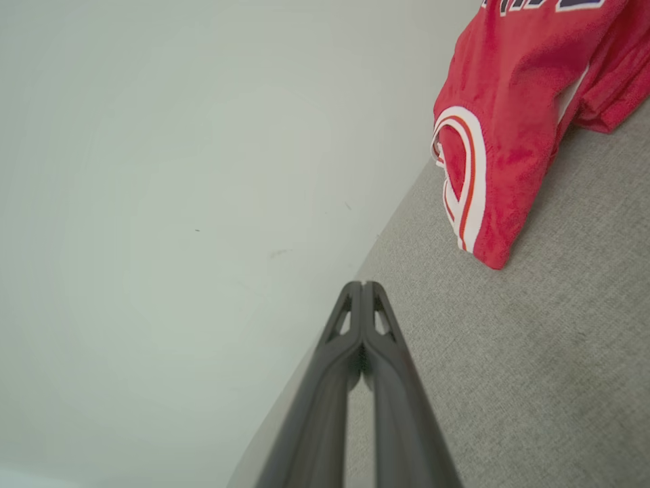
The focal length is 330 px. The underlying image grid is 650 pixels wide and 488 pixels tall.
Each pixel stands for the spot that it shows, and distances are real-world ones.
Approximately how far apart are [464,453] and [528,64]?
0.20 m

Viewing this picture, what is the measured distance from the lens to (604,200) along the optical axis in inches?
6.01

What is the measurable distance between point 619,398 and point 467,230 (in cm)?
10.6

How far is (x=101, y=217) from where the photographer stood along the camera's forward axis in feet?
1.51

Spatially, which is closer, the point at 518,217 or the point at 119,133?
the point at 518,217

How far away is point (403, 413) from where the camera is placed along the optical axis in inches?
2.31

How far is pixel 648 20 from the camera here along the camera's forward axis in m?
0.13

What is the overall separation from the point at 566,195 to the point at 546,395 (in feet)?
0.37

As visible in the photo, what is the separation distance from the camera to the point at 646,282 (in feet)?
0.40

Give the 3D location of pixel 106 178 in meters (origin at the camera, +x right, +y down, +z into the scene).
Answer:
(-0.269, -0.081, 0.443)

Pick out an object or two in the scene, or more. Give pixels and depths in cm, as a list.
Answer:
- garment (518, 115): 15.1 cm

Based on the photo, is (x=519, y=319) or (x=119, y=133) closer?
(x=519, y=319)

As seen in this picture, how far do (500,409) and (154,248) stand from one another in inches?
17.35

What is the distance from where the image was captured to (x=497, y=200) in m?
0.17

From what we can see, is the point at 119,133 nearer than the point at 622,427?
No

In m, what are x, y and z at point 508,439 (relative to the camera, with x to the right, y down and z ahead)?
(0.088, 0.094, 0.149)

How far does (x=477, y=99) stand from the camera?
194 mm

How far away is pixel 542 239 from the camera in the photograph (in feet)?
0.59
